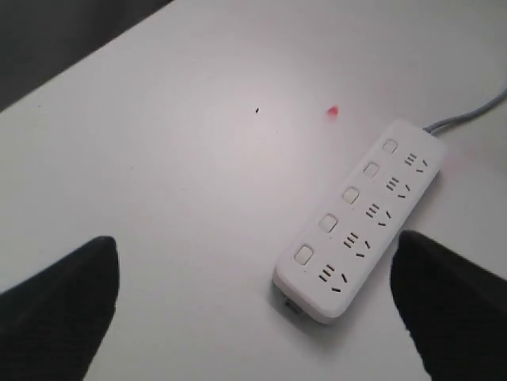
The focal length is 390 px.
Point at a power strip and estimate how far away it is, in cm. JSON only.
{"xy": [322, 270], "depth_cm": 34.6}
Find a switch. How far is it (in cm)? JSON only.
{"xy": [305, 253], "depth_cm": 35.4}
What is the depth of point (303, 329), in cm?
35.0
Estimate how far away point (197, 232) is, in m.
0.390
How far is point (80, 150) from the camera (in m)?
0.428
